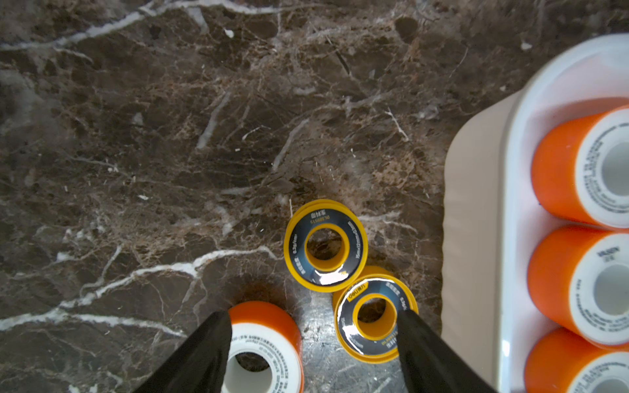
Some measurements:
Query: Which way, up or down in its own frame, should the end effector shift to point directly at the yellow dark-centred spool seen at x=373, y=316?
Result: down
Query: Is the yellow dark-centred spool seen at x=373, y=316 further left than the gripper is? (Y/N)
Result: N
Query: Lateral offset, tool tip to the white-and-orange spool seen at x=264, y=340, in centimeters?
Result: 3.0 left
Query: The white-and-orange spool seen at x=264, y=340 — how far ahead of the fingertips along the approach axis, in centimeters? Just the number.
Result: 2.3
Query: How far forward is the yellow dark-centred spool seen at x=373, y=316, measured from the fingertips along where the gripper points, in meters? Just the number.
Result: 0.046
